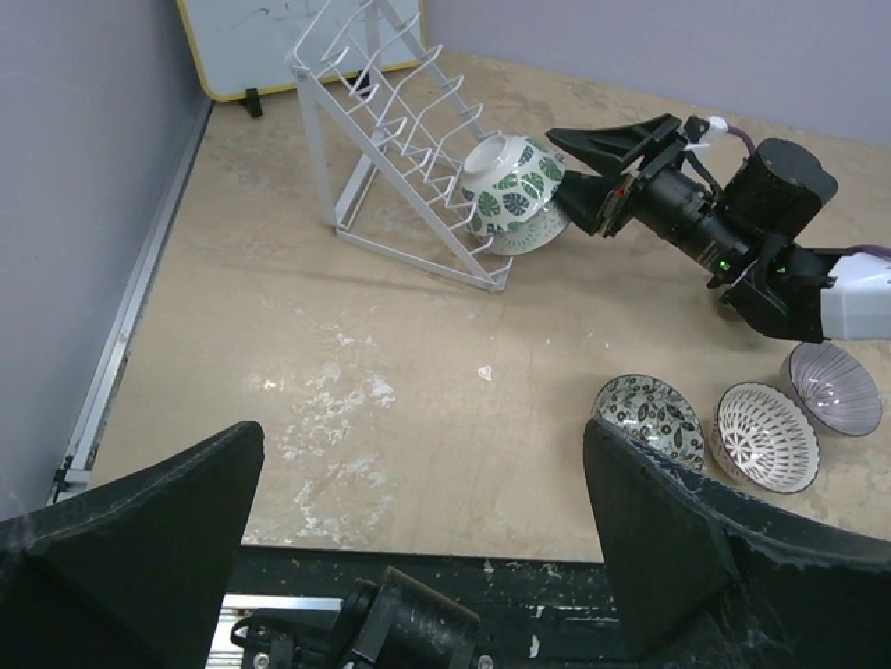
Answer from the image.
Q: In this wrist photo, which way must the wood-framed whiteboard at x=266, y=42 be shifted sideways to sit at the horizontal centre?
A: right
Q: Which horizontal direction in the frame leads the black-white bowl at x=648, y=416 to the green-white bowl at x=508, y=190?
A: left
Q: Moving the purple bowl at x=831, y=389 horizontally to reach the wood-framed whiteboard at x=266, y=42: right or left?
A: left
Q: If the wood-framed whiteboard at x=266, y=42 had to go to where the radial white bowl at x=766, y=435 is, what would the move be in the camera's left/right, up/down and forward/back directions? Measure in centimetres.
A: right by 54.3, down by 44.4, back by 6.2
